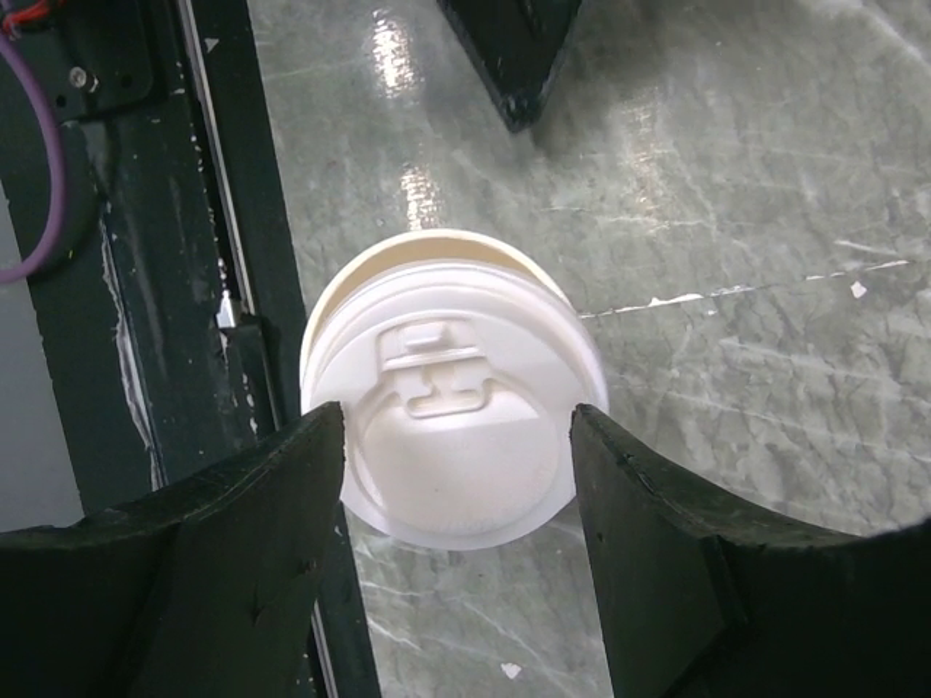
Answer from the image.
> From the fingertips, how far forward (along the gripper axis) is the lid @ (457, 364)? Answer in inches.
Roughly 0.3 inches.
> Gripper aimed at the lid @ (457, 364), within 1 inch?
Yes.
